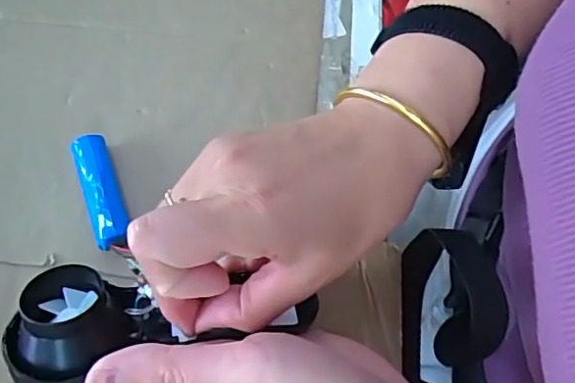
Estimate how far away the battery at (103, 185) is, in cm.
34.9
